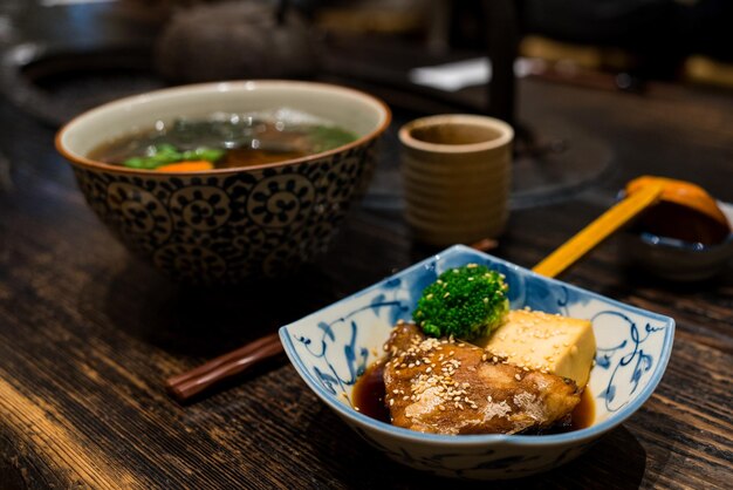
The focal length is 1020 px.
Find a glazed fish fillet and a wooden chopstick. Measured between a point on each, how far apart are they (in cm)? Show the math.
Glazed fish fillet: at (468, 387), depth ≈ 36.2 cm
Wooden chopstick: at (242, 358), depth ≈ 42.0 cm
Offset across the image ≈ 8.8 cm
Depth offset = 42.0 − 36.2 = 5.8 cm
Distance = √(offset across the image² + depth offset²) = √(8.8² + 5.8²) = 10.5 cm
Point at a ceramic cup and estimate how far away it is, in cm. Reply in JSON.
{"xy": [456, 177], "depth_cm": 50.7}
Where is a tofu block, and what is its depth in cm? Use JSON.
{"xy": [546, 344], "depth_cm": 38.4}
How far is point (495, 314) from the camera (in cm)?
39.8
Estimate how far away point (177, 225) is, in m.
0.42
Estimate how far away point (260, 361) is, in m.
0.42
